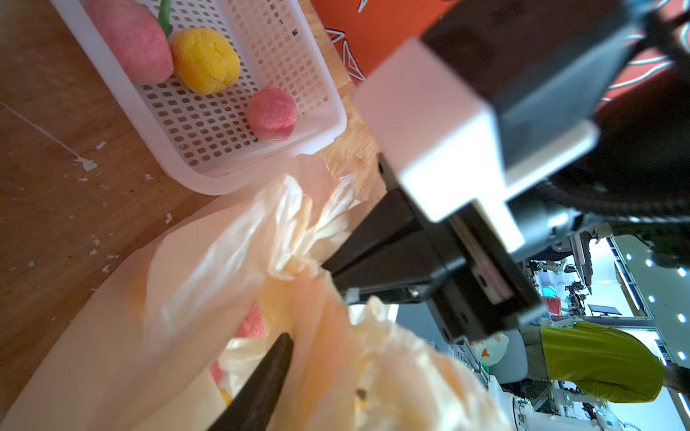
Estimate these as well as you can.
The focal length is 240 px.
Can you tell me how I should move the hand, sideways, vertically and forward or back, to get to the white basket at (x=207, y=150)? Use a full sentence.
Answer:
It's 17.5 cm to the left, 1.3 cm up and 23.5 cm forward.
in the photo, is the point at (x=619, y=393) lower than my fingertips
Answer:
Yes.
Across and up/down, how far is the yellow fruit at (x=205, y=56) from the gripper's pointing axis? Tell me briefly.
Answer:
Go 15.7 cm to the left and 10.8 cm up.
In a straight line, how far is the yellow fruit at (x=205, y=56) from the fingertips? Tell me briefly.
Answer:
approx 30.8 cm
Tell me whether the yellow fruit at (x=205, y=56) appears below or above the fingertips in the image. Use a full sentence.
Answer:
In the image, the yellow fruit at (x=205, y=56) is above the fingertips.
